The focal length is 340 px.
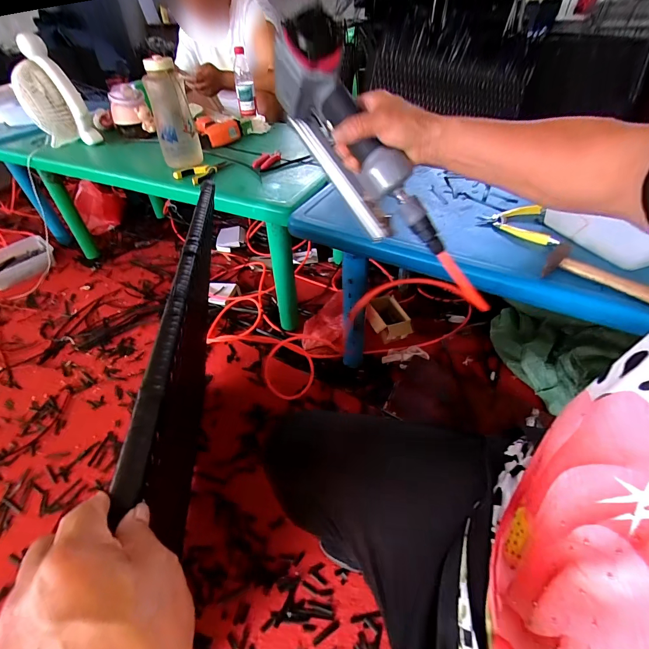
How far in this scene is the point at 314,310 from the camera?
122.3cm

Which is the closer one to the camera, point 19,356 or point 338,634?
point 338,634

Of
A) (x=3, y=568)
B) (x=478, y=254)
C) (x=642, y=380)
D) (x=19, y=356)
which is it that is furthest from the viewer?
(x=19, y=356)

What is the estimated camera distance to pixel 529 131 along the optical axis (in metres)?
0.338

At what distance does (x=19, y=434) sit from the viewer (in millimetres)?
881

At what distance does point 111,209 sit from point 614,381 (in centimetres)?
202.7

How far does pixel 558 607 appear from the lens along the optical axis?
0.614ft

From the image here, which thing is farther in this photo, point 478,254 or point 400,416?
point 400,416

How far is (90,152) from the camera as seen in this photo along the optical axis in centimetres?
113.8

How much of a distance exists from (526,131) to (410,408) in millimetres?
717

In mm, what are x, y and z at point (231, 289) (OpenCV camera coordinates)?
(-356, -134, 1245)

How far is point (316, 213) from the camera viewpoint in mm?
678

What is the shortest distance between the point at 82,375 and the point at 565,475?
4.003ft

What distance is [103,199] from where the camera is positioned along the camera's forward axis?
163.1cm

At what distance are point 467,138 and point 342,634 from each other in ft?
2.611

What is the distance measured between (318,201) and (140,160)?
0.870m

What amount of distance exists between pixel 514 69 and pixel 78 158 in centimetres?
163.2

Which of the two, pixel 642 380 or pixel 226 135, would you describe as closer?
pixel 642 380

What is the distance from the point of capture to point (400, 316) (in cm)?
115.2

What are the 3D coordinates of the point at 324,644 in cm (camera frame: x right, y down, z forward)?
(-0.4, 55.5, 61.2)

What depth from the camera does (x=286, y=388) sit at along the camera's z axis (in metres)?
0.977

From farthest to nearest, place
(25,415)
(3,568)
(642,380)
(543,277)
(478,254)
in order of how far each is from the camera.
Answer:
(25,415)
(3,568)
(478,254)
(543,277)
(642,380)

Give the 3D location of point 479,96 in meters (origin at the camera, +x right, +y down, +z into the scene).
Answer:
(0.634, -0.947, 1.389)
